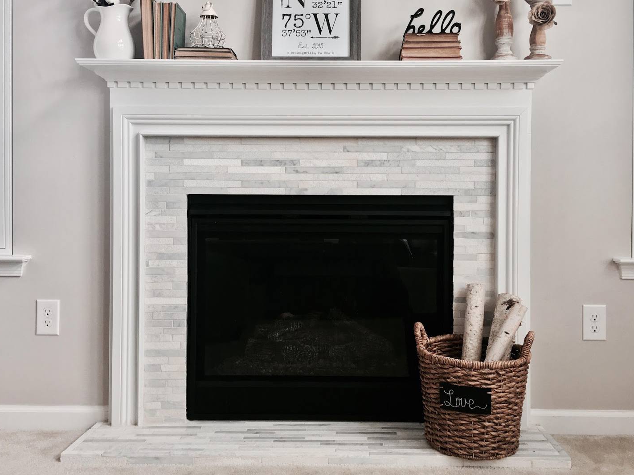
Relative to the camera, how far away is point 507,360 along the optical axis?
1.51m

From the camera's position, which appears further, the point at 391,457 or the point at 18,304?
the point at 18,304

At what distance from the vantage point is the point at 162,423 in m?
1.70

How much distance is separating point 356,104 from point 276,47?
33 centimetres

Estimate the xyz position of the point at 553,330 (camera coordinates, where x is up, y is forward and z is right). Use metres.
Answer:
(-0.33, 1.72, 0.83)

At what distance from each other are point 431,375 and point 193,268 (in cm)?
87

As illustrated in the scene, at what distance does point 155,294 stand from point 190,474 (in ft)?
1.96

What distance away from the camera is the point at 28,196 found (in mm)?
1755

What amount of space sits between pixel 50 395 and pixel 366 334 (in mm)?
1149

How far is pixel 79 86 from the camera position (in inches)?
68.6

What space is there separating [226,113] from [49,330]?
99cm

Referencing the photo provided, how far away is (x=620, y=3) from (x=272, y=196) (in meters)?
1.37

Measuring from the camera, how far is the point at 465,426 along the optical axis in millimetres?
1433

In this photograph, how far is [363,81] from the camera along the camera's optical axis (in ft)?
5.33

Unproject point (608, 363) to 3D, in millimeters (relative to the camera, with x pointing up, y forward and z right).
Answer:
(-444, 1725, 1027)

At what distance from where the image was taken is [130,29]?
173 cm

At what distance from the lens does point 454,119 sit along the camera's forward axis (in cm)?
163

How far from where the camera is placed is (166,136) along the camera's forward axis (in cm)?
169

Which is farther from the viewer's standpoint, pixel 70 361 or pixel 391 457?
pixel 70 361

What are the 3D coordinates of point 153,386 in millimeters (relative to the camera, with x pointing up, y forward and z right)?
(-513, 1707, -565)

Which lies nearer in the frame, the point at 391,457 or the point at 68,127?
the point at 391,457
